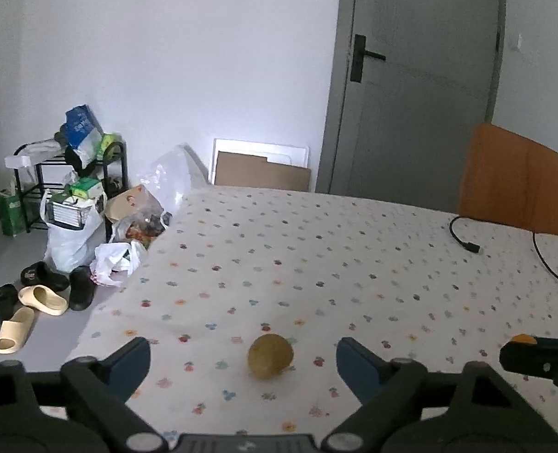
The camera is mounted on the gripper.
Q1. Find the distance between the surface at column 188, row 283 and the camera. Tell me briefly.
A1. From the lens, the surface at column 188, row 283 is about 26 centimetres away.

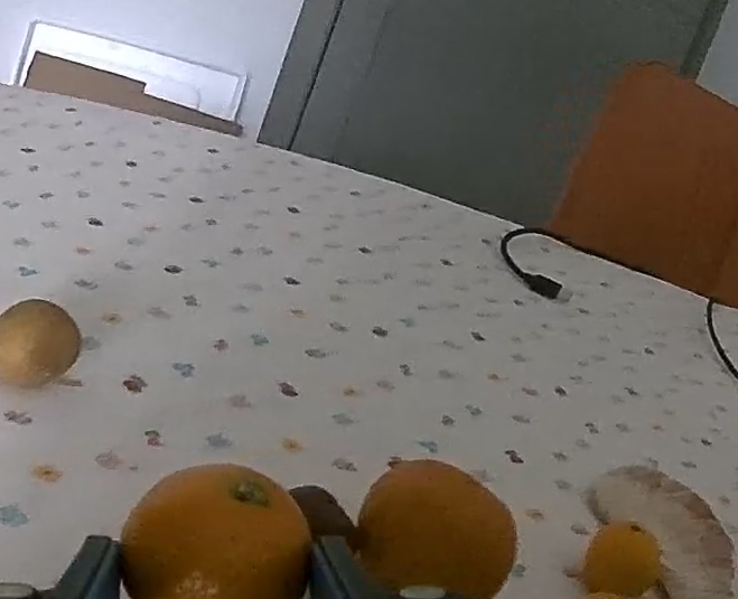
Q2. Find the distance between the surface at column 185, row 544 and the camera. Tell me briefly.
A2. From the lens, the surface at column 185, row 544 is about 14 centimetres away.

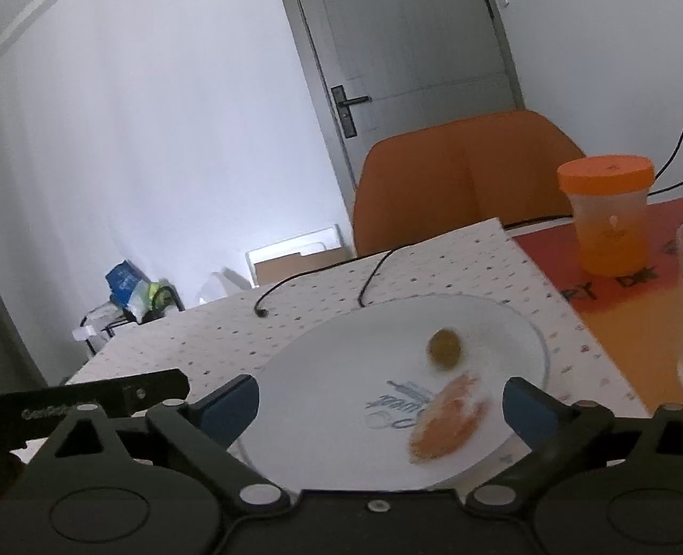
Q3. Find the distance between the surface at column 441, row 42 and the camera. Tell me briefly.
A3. From the lens, the surface at column 441, row 42 is about 146 centimetres away.

